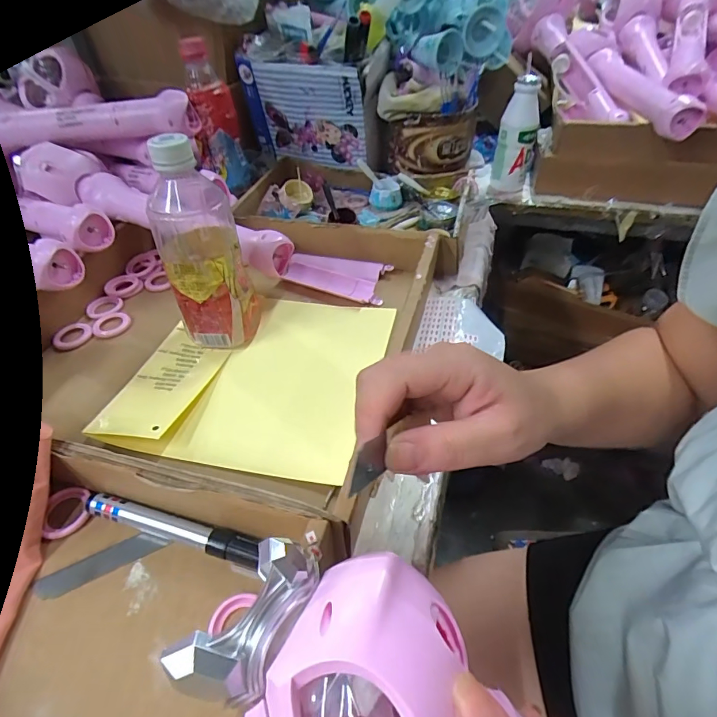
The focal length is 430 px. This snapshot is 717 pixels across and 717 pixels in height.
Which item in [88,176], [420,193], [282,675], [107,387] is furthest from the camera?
[420,193]

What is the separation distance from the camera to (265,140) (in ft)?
2.12

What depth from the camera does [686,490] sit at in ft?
0.79

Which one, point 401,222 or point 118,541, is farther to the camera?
point 401,222

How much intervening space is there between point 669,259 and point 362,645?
76.1cm

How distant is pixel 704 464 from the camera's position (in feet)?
0.77

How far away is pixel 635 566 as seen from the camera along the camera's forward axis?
0.32m

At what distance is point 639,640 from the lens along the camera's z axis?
27.9 cm

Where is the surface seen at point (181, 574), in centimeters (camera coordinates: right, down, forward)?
(-11.5, 14.0, 28.2)

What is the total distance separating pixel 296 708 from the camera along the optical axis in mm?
145

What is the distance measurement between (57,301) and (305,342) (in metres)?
0.27

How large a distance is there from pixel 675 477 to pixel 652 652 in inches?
4.57

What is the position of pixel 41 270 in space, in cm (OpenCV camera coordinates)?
(-29.2, -8.1, 40.1)

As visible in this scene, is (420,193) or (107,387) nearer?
(107,387)

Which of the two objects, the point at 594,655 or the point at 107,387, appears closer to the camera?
the point at 594,655

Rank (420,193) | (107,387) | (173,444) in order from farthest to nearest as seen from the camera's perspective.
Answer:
(420,193) → (107,387) → (173,444)

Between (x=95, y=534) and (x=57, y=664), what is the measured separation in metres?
0.07

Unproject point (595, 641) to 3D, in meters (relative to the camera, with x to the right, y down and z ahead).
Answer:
(0.176, 0.210, 0.322)

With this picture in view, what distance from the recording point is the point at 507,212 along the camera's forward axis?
656 mm

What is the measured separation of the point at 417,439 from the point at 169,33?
2.052 feet

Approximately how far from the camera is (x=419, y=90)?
1.882 feet

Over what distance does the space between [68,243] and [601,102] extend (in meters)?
0.71

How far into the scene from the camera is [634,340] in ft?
1.09
